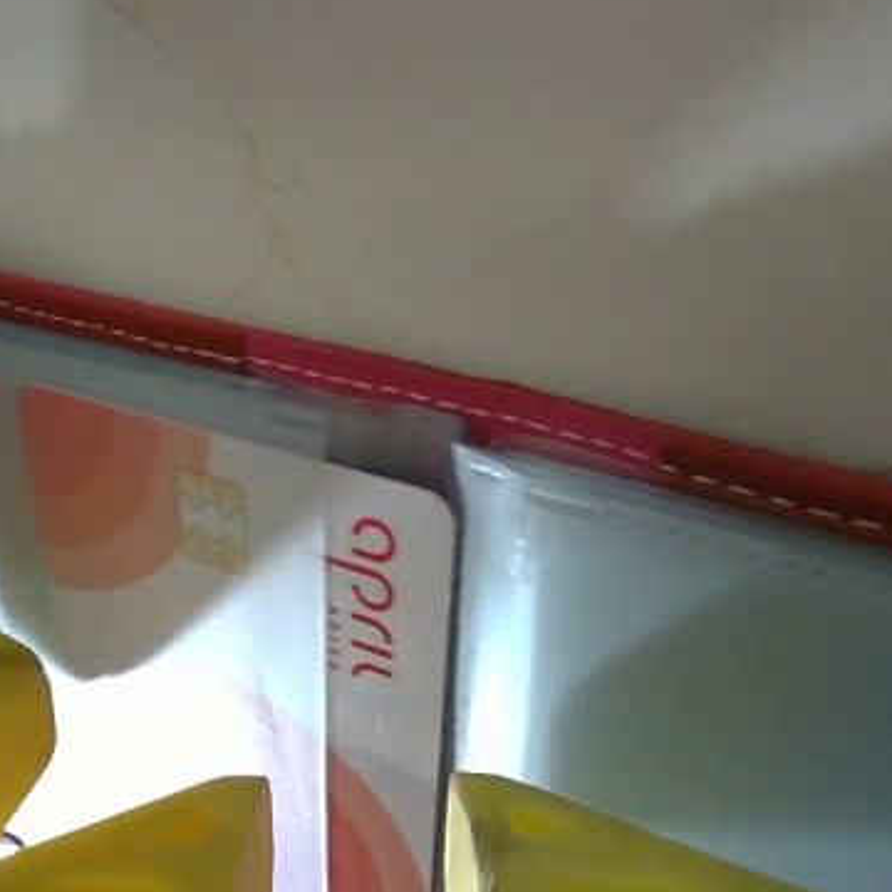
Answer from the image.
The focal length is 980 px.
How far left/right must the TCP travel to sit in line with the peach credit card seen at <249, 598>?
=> left by 13 millimetres
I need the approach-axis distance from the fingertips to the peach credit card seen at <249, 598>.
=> 24 millimetres
